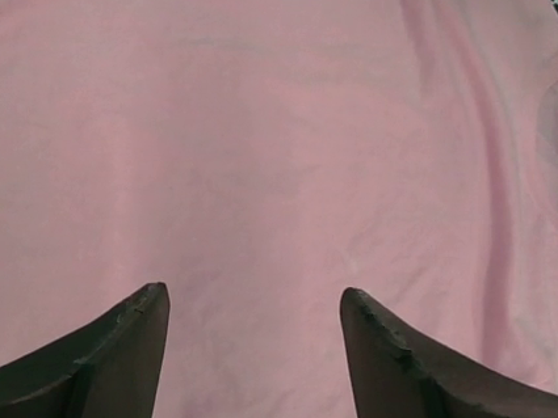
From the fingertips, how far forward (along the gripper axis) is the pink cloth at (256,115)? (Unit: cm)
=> 25.6 cm.
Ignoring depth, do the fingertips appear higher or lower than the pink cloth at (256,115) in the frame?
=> Lower.
